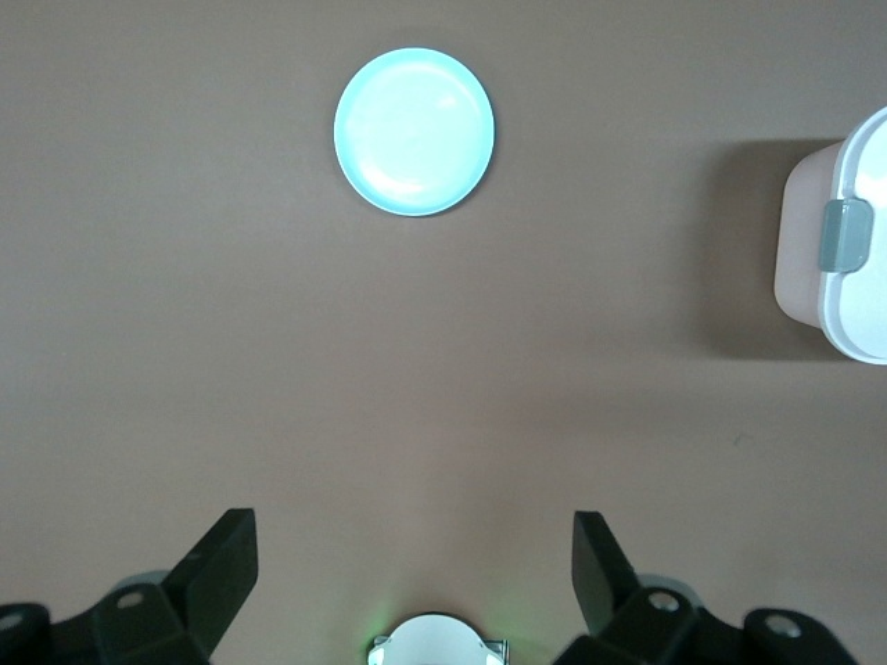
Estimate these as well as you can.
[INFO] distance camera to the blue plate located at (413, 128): 62.6cm.
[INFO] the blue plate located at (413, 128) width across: 18.4cm.
